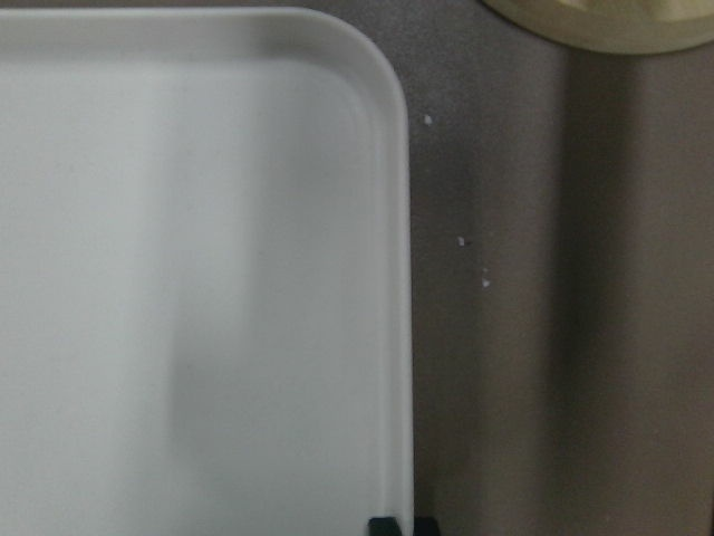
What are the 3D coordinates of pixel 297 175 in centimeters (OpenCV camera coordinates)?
(-1.9, -2.9, 16.4)

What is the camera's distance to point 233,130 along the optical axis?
6.47 inches

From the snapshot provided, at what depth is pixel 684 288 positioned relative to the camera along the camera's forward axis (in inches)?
6.39

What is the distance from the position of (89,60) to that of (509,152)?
0.449ft

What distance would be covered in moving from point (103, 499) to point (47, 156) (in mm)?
107

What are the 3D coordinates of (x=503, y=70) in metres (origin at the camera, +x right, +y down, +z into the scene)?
(0.047, -0.063, 0.167)

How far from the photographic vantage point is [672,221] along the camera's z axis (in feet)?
0.537

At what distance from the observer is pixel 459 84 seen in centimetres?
16.6

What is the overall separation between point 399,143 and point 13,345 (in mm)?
135

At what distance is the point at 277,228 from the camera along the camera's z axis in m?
0.162

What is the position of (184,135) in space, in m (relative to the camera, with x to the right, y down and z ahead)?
(-0.055, -0.041, 0.164)

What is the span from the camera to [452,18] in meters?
0.168

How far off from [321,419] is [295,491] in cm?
2.3

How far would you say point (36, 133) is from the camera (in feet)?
0.534

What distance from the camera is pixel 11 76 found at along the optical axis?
16.4 centimetres

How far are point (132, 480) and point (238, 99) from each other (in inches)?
4.81

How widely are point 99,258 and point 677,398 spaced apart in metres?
0.185

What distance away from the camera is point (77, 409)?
15.7cm
